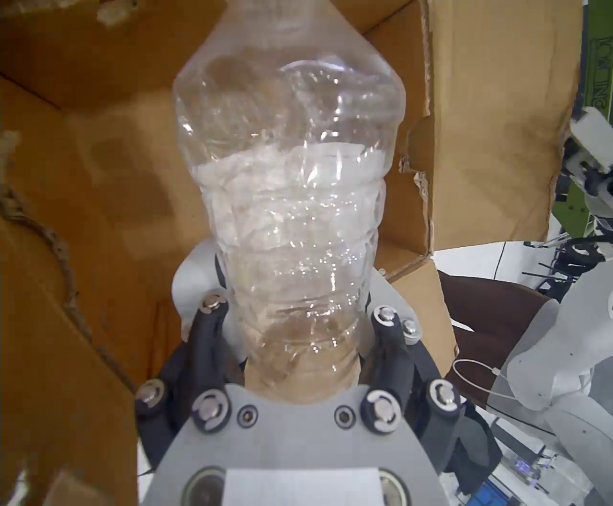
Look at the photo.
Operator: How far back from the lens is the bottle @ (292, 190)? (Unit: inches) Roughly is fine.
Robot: Roughly 3 inches from the viewpoint.
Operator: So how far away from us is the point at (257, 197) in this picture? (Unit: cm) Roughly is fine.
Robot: Around 8 centimetres.
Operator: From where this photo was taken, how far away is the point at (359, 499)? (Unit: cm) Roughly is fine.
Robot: That's 4 centimetres.
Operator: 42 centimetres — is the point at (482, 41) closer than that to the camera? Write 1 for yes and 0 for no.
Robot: 1
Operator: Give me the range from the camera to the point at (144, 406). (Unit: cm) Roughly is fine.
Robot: 7 centimetres.
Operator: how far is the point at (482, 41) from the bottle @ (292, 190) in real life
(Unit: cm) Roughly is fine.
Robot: The distance is about 24 centimetres.
